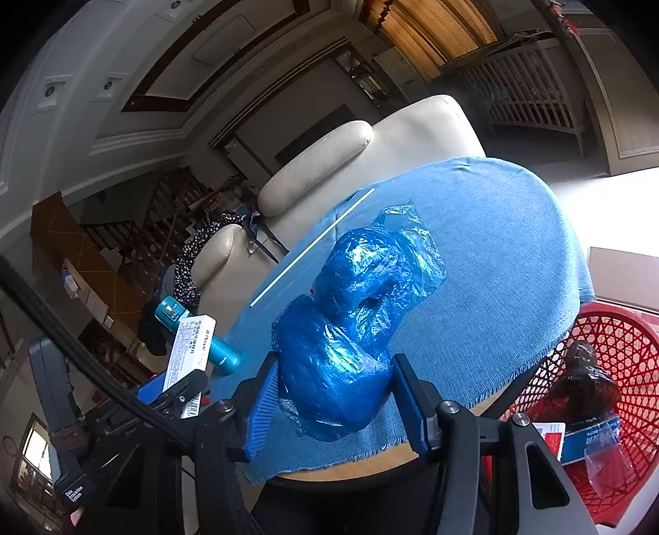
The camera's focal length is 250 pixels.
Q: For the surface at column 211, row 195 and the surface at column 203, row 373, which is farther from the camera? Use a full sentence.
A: Of the surface at column 211, row 195 and the surface at column 203, row 373, the more distant from the viewpoint is the surface at column 211, row 195.
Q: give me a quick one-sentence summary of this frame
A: A two-fingered gripper is reaching toward a crumpled blue plastic bag on a stool or small table covered with a blue cloth, with a red basket and a white sofa nearby in a living space.
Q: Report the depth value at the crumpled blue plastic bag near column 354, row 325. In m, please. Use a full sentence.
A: The depth of the crumpled blue plastic bag near column 354, row 325 is 0.10m.
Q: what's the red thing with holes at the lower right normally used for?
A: Holding or carrying items
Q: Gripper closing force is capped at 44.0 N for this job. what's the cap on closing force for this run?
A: The closing force is capped at 44.0 N.
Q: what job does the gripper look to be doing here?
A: It looks like it's picking up or placing a blue plastic bag on the cloth-covered surface.
